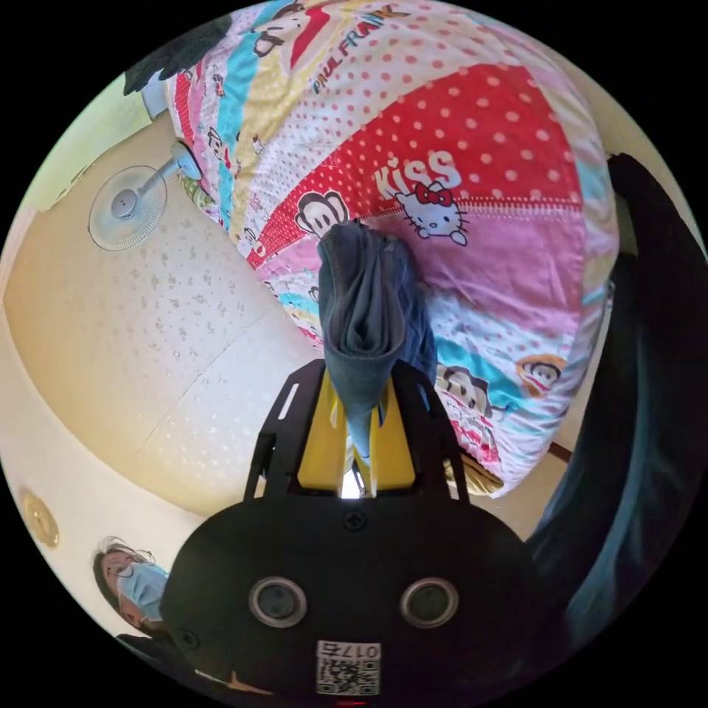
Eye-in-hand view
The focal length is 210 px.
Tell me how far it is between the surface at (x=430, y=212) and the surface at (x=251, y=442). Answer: 1897 millimeters.
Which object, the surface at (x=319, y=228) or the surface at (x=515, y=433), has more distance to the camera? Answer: The surface at (x=319, y=228).
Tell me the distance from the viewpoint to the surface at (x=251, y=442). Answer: 1573 millimeters.
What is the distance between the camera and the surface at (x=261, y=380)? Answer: 1445 millimeters.
